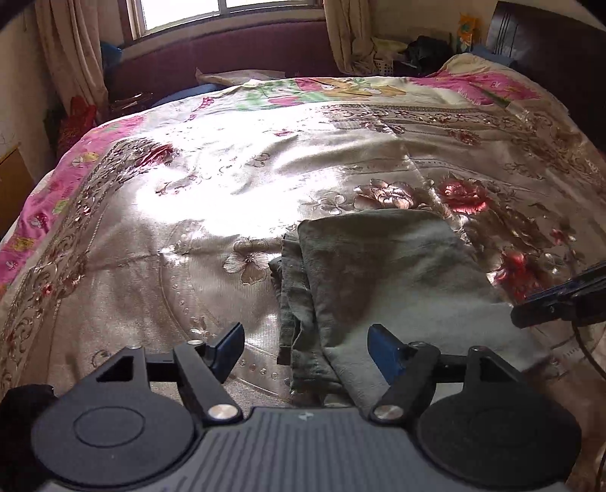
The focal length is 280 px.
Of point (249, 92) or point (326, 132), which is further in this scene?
point (249, 92)

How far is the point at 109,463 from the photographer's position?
1.39 inches

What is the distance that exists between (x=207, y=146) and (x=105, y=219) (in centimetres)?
23.6

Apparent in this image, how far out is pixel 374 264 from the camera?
24.1cm

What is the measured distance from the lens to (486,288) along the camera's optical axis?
0.749 ft

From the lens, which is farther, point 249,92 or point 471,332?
point 249,92

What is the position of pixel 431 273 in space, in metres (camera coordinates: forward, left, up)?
(0.241, -0.117, -0.011)

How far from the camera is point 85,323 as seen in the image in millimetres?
233

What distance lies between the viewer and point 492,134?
1.810ft

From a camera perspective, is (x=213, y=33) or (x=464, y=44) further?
(x=213, y=33)

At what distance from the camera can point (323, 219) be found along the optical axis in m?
0.247

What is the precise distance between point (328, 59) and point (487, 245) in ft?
6.321

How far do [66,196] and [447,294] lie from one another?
0.763 m

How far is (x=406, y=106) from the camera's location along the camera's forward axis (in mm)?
649

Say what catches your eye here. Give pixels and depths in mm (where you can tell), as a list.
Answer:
- grey-green pants [386,280]: 236 mm
- dark headboard [548,49]
- floral bedspread [212,197]: 370 mm
- window bench [227,57]

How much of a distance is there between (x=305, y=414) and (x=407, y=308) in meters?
0.180

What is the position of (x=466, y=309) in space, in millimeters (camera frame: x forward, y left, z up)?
(208, -136, -39)

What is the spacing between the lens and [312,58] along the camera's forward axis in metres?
1.592
